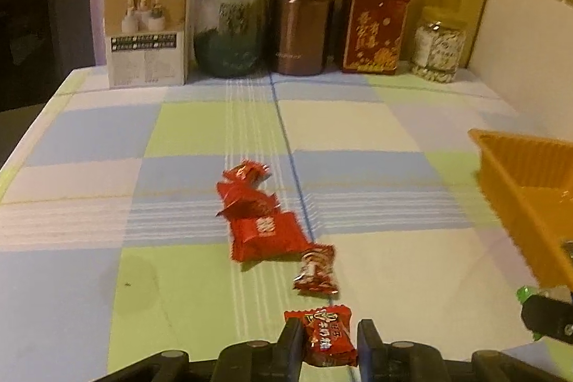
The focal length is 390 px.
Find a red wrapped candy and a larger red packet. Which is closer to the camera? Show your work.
Red wrapped candy: pixel (329, 335), depth ≈ 14.1 cm
Larger red packet: pixel (267, 236), depth ≈ 32.4 cm
Comparison: 14.1 < 32.4
Answer: red wrapped candy
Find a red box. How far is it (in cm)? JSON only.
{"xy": [374, 31], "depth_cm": 62.1}
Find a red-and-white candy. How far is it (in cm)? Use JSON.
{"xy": [316, 270], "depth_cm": 31.6}
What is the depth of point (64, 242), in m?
0.31
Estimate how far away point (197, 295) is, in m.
0.30
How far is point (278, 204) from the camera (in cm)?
38.7
